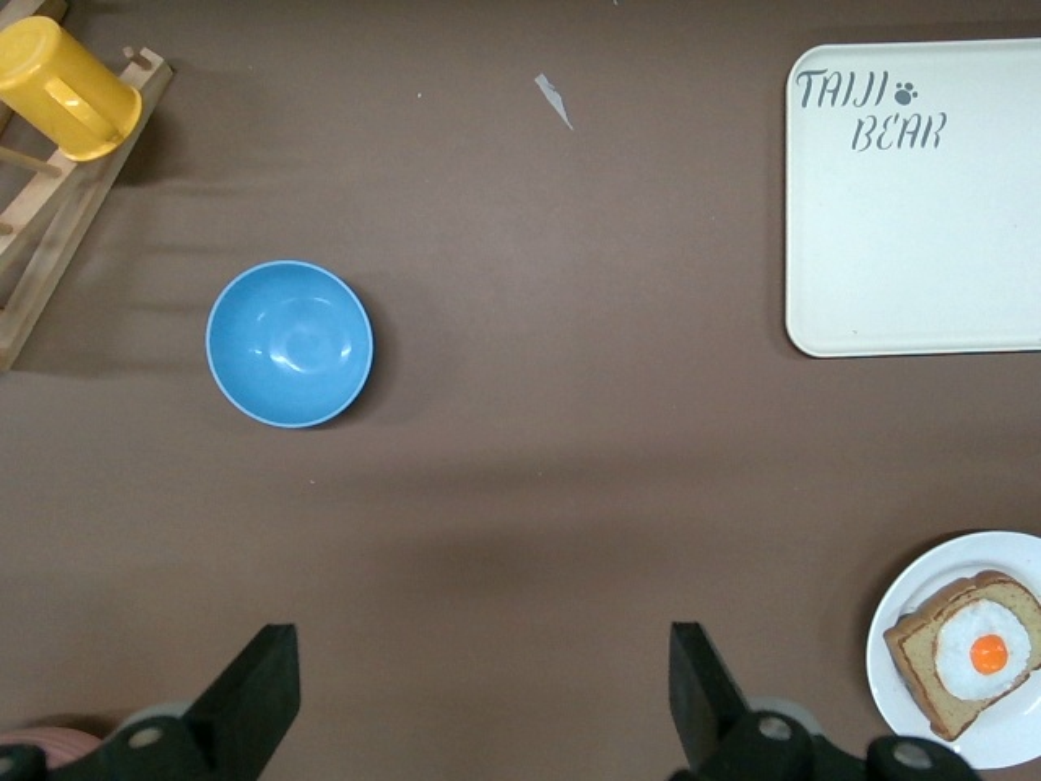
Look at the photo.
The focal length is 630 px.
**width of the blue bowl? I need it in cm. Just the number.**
13.1

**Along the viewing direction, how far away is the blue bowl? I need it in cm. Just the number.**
54.0

